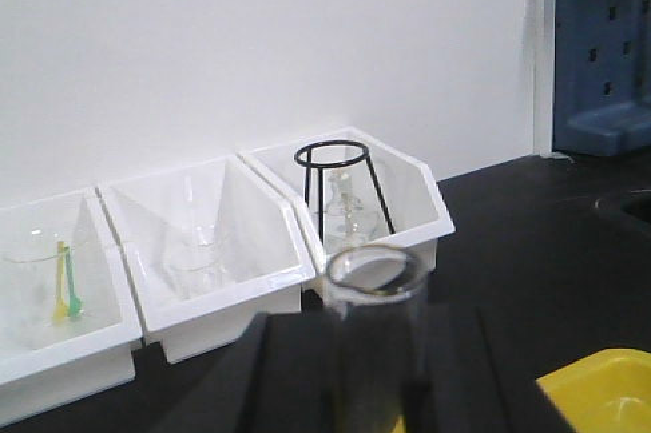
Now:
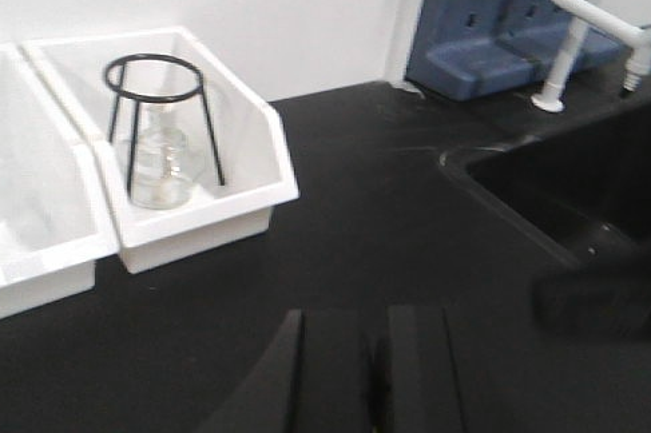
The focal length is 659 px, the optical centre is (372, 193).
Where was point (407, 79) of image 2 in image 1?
[555, 150]
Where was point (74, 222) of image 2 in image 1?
[282, 259]
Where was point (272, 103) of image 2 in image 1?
[434, 185]
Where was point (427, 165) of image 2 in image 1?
[582, 209]
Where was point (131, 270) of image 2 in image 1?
[326, 302]
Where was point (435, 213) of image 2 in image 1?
[592, 243]
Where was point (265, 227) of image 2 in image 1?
[433, 265]
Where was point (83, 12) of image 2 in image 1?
[279, 124]
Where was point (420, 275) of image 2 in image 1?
[581, 289]
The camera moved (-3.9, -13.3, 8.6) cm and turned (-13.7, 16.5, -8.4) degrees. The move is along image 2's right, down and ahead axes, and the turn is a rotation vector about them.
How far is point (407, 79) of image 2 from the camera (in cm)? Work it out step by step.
In image 1: (555, 150)
Lens distortion: small
Without the rotation = (555, 150) rotated by (13.7, -16.5, 8.4) degrees = (380, 4)
Parallax in y = 4 − 79 = -75 px
Pixels from centre = 4 − 193 = -189 px
Depth = (focal length × move down − pixels from centre × move ahead) / parallax = (659 × (-13.3) − (-189) × 8.6) / (-75) = (-8764.7 − (-1625.4)) / (-75) = -7139.3 / (-75) = 95.2 cm
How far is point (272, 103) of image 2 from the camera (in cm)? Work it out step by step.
In image 1: (434, 185)
Lens distortion: small
Without the rotation = (434, 185) rotated by (13.7, -16.5, 8.4) degrees = (254, 17)
Parallax in y = 17 − 103 = -86 px
Pixels from centre = 17 − 193 = -176 px
Depth = (focal length × move down − pixels from centre × move ahead) / parallax = (659 × (-13.3) − (-176) × 8.6) / (-86) = (-8764.7 − (-1513.6)) / (-86) = -7251.1 / (-86) = 84.3 cm
